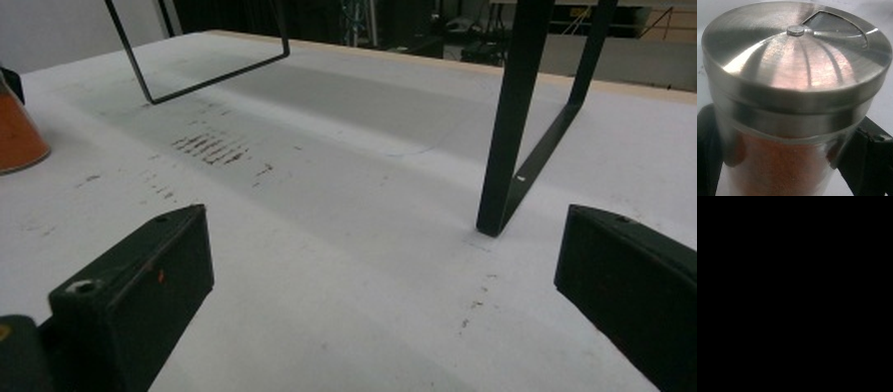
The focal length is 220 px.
Operator: How much further from the lens than the point at [699, 31] is the point at [878, 25]?
Options: 0.066 m | 0.134 m
Robot: 0.066 m
Operator: Can you estimate how far the point at [721, 177] is from the point at [699, 31]?
Options: 0.109 m | 0.214 m
Robot: 0.214 m
Operator: Guess how far the point at [865, 136] is from the lens.
Options: 0.029 m | 0.074 m | 0.046 m | 0.117 m
Robot: 0.074 m
Operator: The point at [865, 136] to the point at [878, 25], how far?
Options: 0.298 m | 0.175 m | 0.508 m | 0.103 m
Robot: 0.298 m
Operator: What distance separates the point at [721, 177] from the camera?
Options: 0.066 m | 0.119 m | 0.217 m
Robot: 0.119 m
Operator: which one closer to camera, the point at [710, 179] or the point at [881, 22]?
Options: the point at [881, 22] | the point at [710, 179]
Robot: the point at [710, 179]
Operator: need distance the point at [760, 168] to the point at [881, 22]
Options: 0.558 m | 0.339 m
Robot: 0.339 m
Operator: What's the distance from my viewpoint to the point at [760, 168]?
Options: 0.325 m | 0.182 m | 0.057 m | 0.102 m
Robot: 0.057 m
